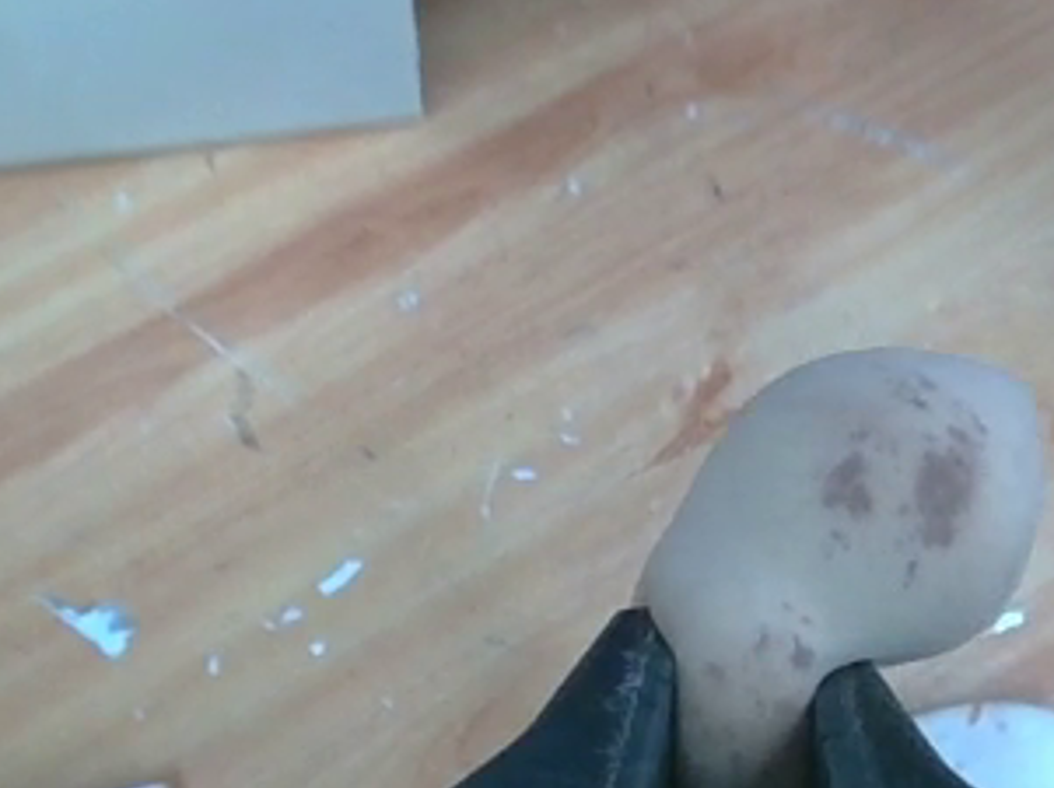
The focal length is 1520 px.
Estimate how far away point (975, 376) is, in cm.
14.3
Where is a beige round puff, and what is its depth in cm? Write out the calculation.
Position in the image: (845, 537)
Opposite edges: (690, 486), (911, 659)
Apparent size = sqrt((911 - 690)^2 + (659 - 486)^2) = 281 px
Actual size ≈ 2.5 cm
Depth = focal length * actual size / apparent size = 1520 * 2.5 / 281 = 13.5 cm
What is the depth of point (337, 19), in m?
0.250
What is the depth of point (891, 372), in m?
0.140
